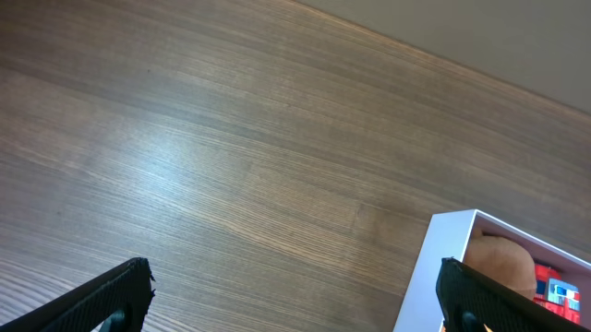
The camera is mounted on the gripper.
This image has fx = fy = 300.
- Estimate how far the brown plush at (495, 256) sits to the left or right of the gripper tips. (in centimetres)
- Estimate: 23.4 centimetres right.
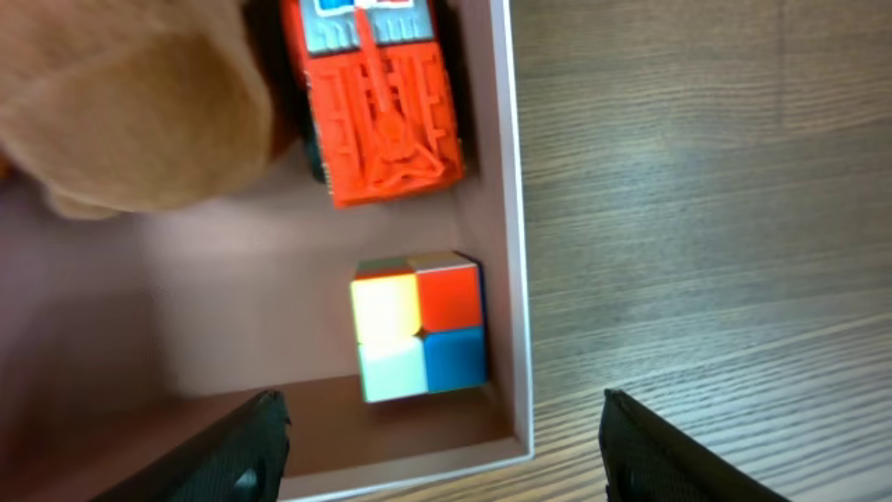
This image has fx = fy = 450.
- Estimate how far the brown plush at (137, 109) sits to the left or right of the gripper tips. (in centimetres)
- Estimate: 8.6 centimetres left.
